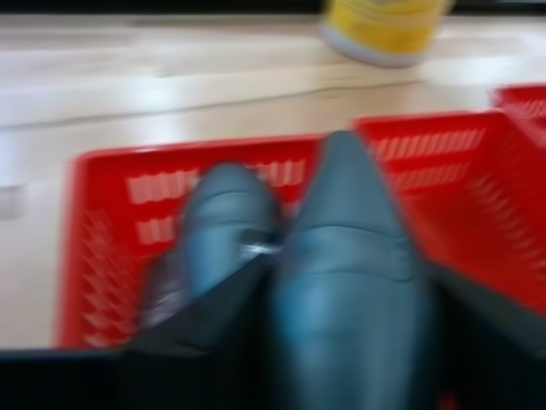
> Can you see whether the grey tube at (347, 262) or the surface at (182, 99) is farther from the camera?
the surface at (182, 99)
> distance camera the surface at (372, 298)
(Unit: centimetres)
about 7.3 cm
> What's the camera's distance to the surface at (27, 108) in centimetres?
about 22.2 cm
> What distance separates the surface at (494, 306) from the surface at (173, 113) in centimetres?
about 20.6 cm
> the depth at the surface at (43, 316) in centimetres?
about 15.2 cm
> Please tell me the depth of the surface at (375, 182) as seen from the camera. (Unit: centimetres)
about 9.7 cm
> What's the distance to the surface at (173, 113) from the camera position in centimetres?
about 23.1 cm
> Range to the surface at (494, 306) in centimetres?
about 6.9 cm
